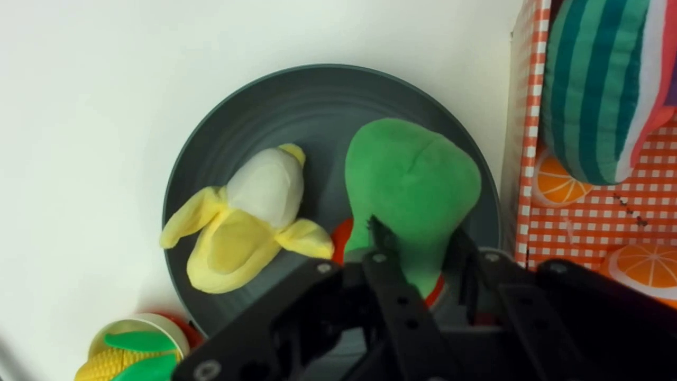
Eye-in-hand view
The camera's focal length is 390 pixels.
camera-to-spot at (275, 247) distance	276 mm
the corn cob seen at (111, 364) depth	296 mm
the pale bowl seen at (139, 321) depth value	311 mm
viewer distance to the green pear plush toy seen at (412, 175)	146 mm
pixel of the dark grey plate	(317, 97)
